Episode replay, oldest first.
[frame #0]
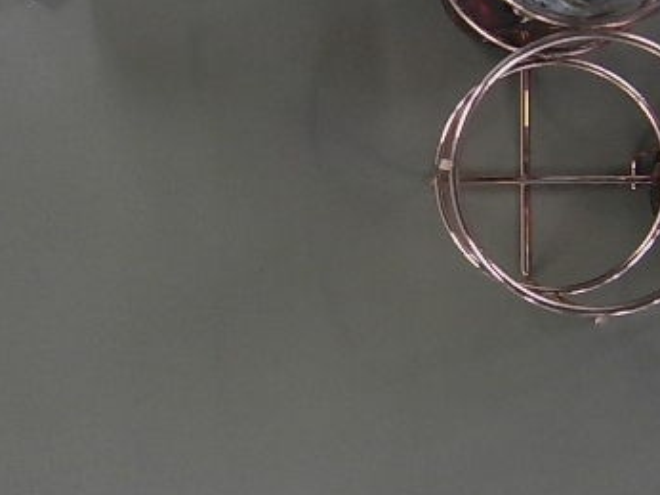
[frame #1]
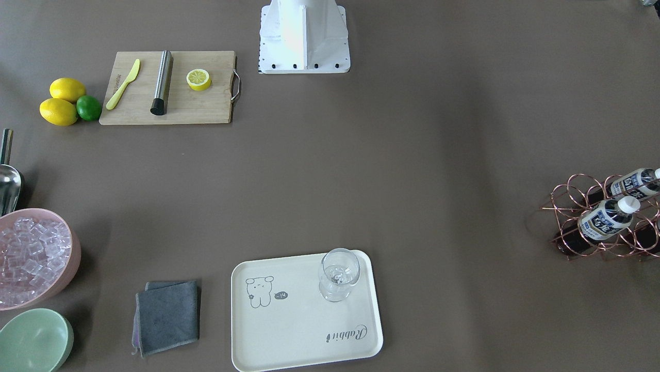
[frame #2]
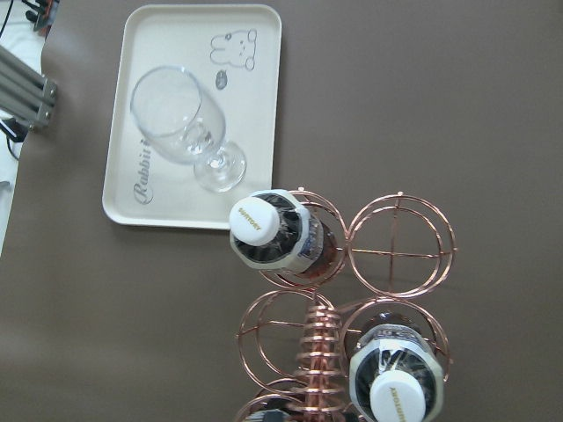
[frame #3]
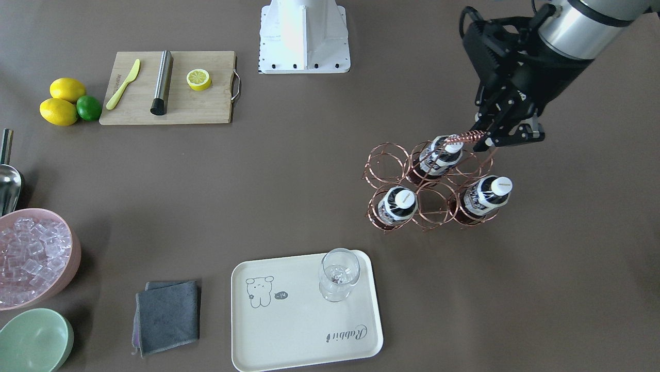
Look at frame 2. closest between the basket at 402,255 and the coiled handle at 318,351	the coiled handle
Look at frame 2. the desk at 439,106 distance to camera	19.4 in
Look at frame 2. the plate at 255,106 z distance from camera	20.3 in
